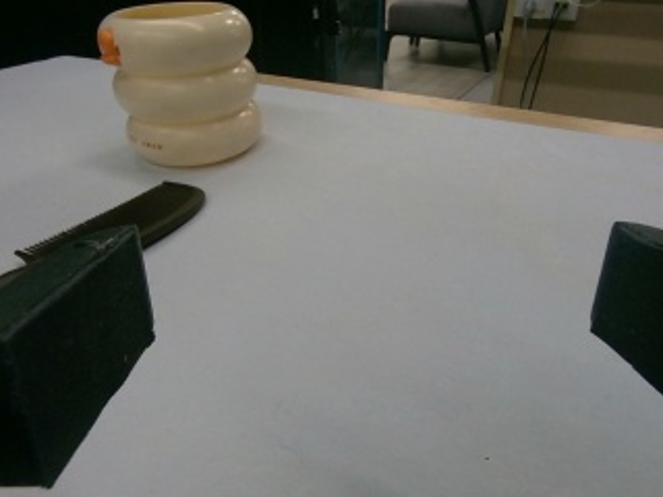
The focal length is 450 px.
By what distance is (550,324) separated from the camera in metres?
0.190

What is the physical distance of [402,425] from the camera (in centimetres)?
15.4

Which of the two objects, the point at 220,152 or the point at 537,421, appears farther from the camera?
the point at 220,152

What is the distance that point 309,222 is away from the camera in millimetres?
266

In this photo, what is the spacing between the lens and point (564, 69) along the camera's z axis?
1348mm

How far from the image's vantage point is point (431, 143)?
0.358 meters

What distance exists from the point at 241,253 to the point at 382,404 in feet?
0.386

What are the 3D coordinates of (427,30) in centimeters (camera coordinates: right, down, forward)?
(70.3, -159.0, 324.7)

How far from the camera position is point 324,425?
6.15 inches

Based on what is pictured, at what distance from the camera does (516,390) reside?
0.164 metres

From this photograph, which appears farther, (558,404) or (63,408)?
(558,404)

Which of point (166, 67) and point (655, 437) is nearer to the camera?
point (655, 437)

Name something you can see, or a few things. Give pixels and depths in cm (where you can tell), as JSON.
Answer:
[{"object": "comb", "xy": [123, 222]}, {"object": "cup", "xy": [183, 83], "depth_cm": 29.8}]

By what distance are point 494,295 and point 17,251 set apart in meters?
0.245

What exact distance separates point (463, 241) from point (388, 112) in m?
0.216

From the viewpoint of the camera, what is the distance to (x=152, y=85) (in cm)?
29.5

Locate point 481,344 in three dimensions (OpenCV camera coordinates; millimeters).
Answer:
(61, 39, 182)

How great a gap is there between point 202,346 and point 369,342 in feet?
0.230
